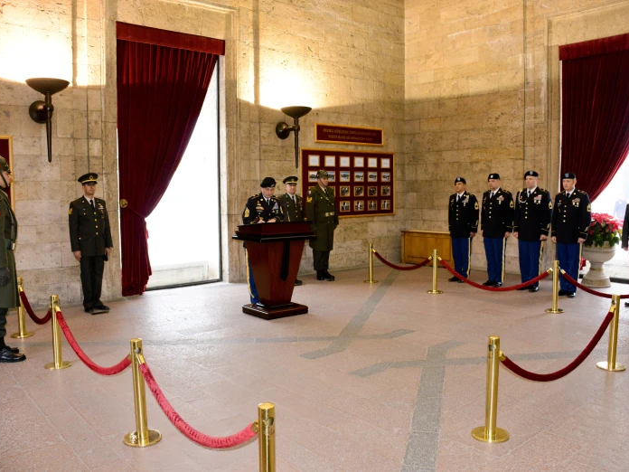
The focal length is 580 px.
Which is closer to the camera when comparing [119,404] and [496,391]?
[496,391]

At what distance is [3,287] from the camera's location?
5.10 m

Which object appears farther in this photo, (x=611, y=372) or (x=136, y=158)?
(x=136, y=158)

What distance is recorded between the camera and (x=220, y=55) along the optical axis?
908cm

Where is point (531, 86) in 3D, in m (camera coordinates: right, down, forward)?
(3.61, -2.49, 9.57)

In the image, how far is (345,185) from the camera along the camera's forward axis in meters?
10.7

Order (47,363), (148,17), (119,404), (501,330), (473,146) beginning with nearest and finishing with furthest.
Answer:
1. (119,404)
2. (47,363)
3. (501,330)
4. (148,17)
5. (473,146)

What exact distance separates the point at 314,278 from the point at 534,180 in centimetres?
386

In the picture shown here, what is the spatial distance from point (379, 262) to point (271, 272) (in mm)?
4979

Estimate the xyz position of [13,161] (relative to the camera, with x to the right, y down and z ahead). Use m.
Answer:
(-3.68, -0.91, 7.14)

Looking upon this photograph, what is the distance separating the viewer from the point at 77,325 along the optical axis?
6606 millimetres

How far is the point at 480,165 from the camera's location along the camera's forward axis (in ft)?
34.1

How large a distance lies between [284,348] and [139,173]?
13.1ft

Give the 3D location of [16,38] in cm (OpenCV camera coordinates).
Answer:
(-363, -241, 714)

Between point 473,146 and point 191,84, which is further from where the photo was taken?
point 473,146

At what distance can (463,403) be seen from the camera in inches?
161

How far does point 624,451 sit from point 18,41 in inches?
298

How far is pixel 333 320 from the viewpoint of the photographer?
667cm

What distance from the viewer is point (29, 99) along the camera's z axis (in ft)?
23.8

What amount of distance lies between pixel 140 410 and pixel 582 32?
8.71m

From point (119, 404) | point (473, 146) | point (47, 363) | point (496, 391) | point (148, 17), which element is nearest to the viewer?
point (496, 391)

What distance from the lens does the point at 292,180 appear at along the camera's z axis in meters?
9.02

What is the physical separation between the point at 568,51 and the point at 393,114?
3438 mm
